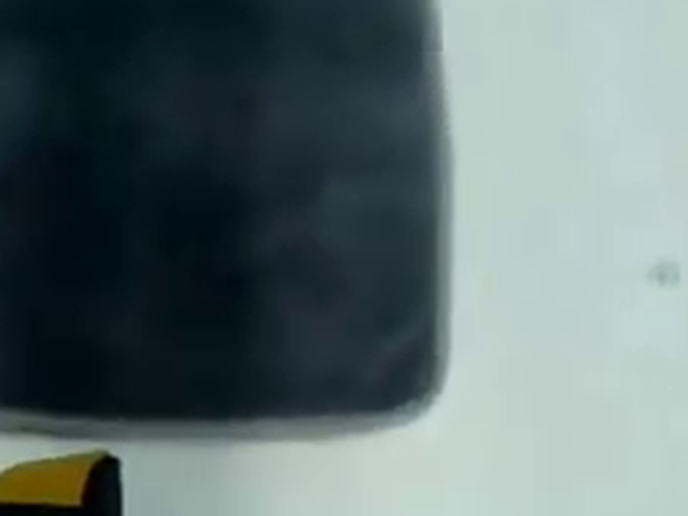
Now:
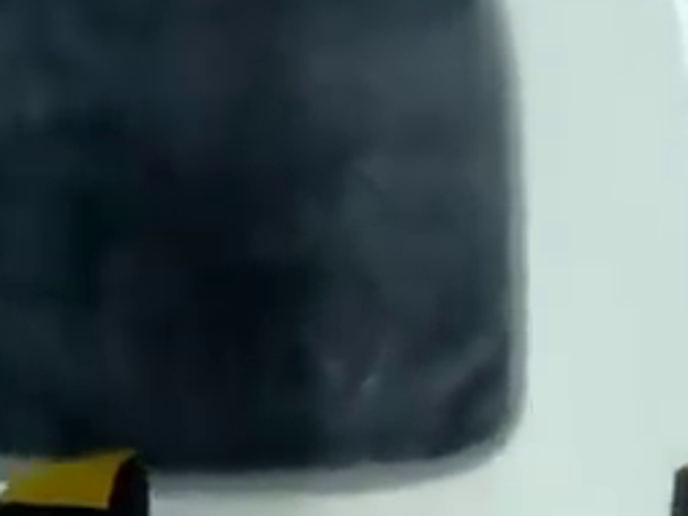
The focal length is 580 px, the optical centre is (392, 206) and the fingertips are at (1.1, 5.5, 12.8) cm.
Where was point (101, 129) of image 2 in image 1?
[108, 142]
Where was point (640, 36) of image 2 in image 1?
[562, 79]
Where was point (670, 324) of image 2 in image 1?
[578, 318]
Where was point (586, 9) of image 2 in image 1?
[515, 56]
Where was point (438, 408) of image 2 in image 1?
[376, 374]
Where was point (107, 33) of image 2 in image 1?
[110, 61]
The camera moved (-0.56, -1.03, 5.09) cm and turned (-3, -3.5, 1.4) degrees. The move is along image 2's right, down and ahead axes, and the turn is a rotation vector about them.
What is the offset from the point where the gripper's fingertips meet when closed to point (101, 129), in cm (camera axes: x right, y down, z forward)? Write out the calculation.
Same point in image 1: (108, 142)
Lens distortion: large, but it mostly cancels out here
With the camera's turn undone = (108, 142) rotated by (3, 3.5, -1.4) degrees = (147, 120)
Parallax in x = 147 − 101 = 46 px
Pixels from centre = 147 − 392 = -245 px
Depth = (focal length × move right − pixels from centre × move ahead) ÷ parallax = (580 × (-0.56) − (-245) × 5.09) ÷ 46 = (-324.8 − (-1247.05)) ÷ 46 = 922.25 ÷ 46 = 20.0 cm
Right of the camera ≈ -11.0 cm
Down from the camera ≈ -3.0 cm
Offset = (right, down, depth) − fingertips = (-11.0, -3.0, 20.0) − (1.1, 5.5, 12.8) = (-12.1, -8.5, 7.2) cm
Is that point where the fingertips would close? no
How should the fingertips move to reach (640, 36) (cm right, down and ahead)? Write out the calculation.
Same point in image 1: (562, 79)
Lens distortion: too large to triangulate
Depth by eye ≈ 24.1 cm
Right of the camera ≈ 11.4 cm
Down from the camera ≈ -7.8 cm
Offset = (right, down, depth) − fingertips = (11.4, -7.8, 24.1) − (1.1, 5.5, 12.8) = (10.3, -13.3, 11.3) cm
Is that point where the fingertips would close? no
